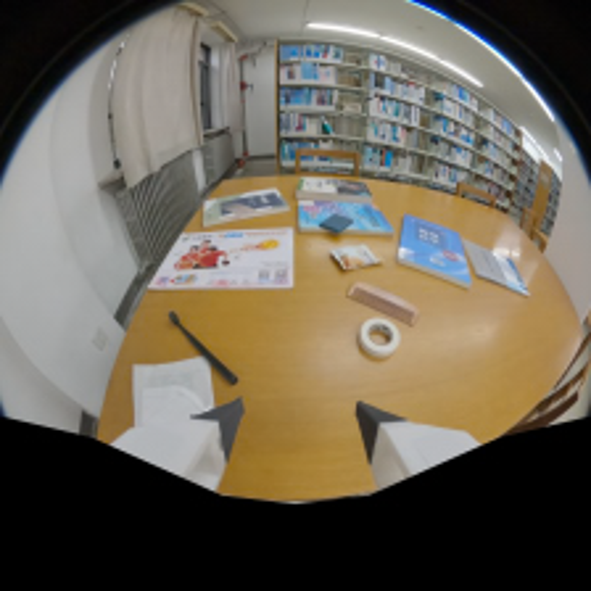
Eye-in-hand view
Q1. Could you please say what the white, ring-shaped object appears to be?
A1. A roll of tape

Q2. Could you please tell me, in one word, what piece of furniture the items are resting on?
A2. Table

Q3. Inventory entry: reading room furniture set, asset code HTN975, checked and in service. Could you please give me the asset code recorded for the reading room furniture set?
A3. HTN975

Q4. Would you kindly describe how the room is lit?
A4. Brightly, with ceiling strip lights

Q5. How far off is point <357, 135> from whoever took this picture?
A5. That's 198.3cm.

